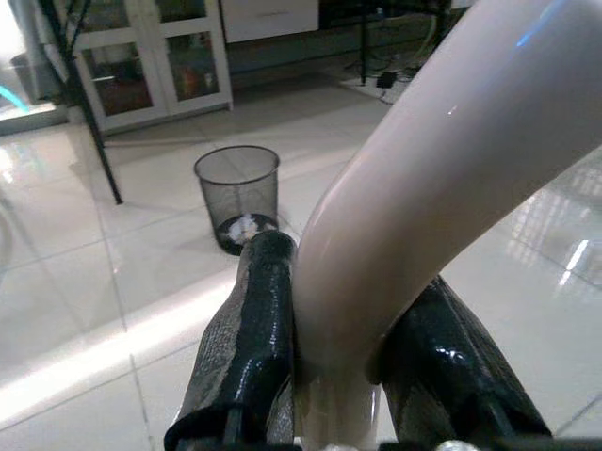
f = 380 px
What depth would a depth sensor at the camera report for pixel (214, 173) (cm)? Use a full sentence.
The distance between the lens and pixel (214, 173) is 103.7 cm.
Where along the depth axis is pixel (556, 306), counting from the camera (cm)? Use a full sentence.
Seen from the camera, pixel (556, 306) lies at a depth of 83.9 cm.
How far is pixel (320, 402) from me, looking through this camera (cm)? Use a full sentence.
The camera is separated from pixel (320, 402) by 7.6 cm.
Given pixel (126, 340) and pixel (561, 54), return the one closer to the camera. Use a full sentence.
Comparing pixel (126, 340) with pixel (561, 54), the nearer to the camera is pixel (561, 54).
